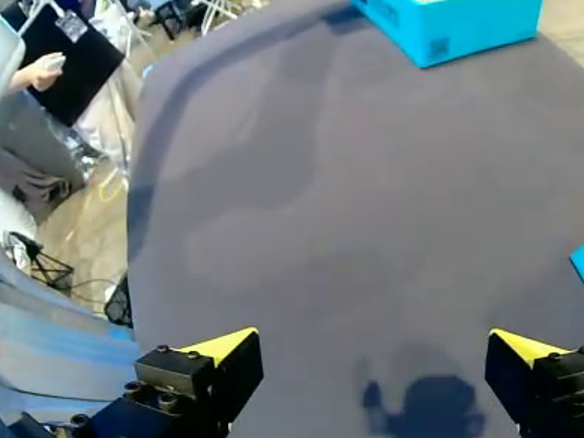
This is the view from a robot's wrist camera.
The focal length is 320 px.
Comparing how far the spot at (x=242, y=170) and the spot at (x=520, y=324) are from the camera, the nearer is the spot at (x=520, y=324).
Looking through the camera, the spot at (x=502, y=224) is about 33.6 cm away.
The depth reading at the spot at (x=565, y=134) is 34.4 cm.
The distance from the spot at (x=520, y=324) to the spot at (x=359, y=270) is 21.1 cm.
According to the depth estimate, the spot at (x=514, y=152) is 36.8 cm from the camera.
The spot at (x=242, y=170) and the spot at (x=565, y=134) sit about 53.8 cm from each other.
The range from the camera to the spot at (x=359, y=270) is 38.4 cm.
